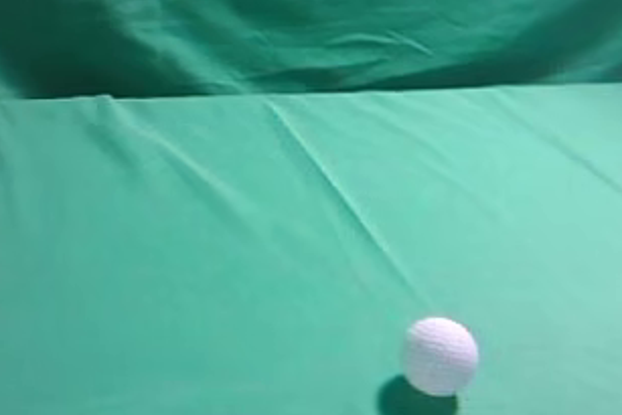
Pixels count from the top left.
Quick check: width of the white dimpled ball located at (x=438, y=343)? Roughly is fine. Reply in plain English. From the image, the width of the white dimpled ball located at (x=438, y=343) is estimated at 4 cm.
